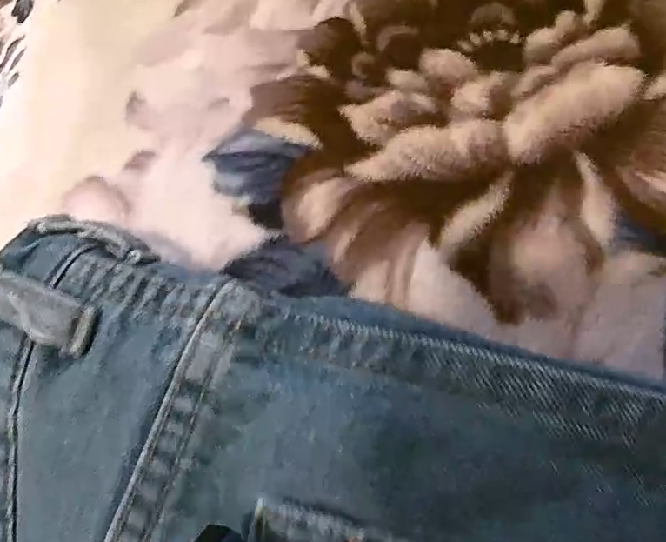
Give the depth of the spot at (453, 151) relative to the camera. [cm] About 23.7 cm.
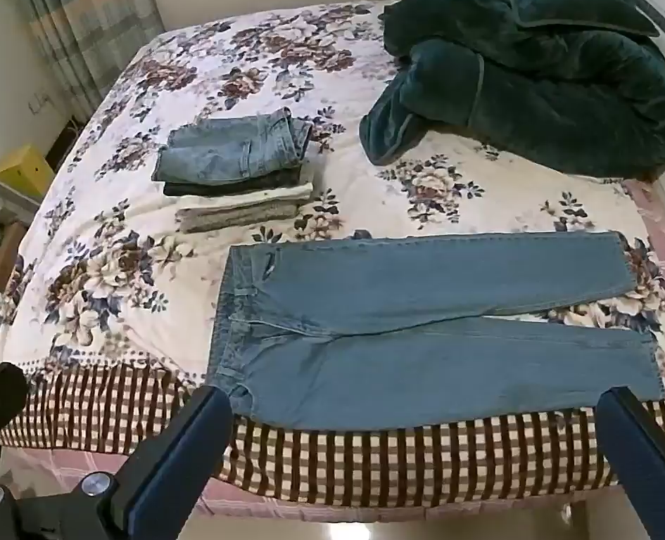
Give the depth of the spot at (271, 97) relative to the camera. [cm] About 123.0 cm.
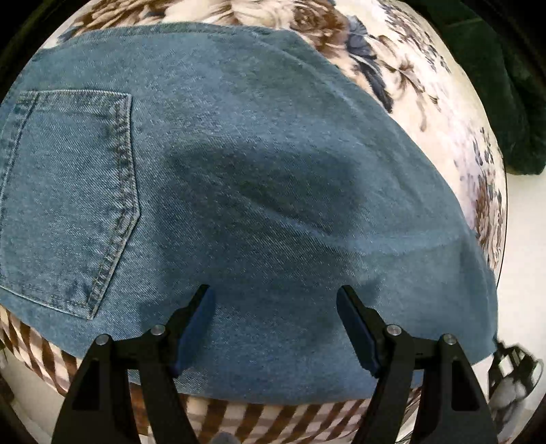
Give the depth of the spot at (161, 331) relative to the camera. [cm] About 6.2 cm.
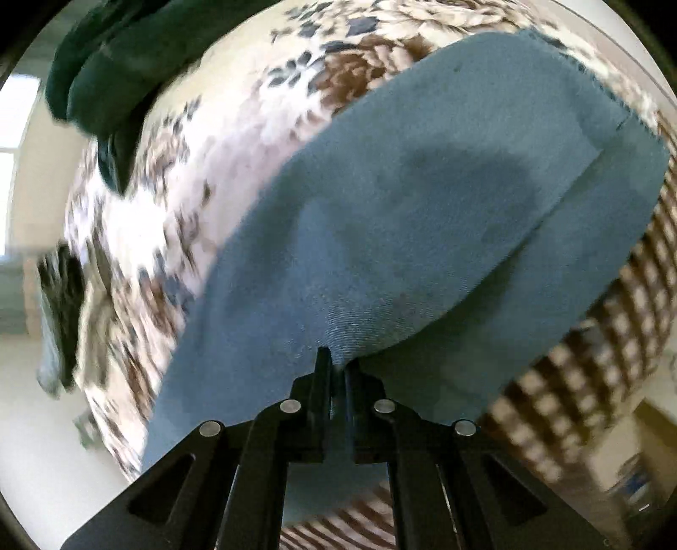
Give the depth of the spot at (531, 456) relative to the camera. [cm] About 15.5 cm.
